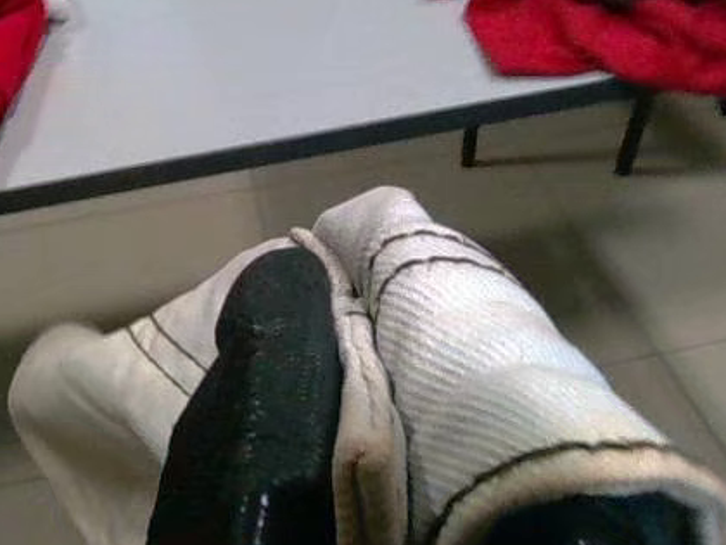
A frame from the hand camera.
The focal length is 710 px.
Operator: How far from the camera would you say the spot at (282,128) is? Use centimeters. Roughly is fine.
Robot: I'd estimate 36cm.
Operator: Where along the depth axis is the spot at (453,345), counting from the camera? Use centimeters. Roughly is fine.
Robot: The spot at (453,345) sits about 7cm away.
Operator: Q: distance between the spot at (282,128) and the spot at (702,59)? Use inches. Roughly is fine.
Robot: Close to 9in.
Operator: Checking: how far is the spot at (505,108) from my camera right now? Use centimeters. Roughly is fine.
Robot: Maybe 38cm.
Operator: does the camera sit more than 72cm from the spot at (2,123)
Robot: no
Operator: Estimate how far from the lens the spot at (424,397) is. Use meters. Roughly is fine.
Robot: Somewhere near 0.06m.
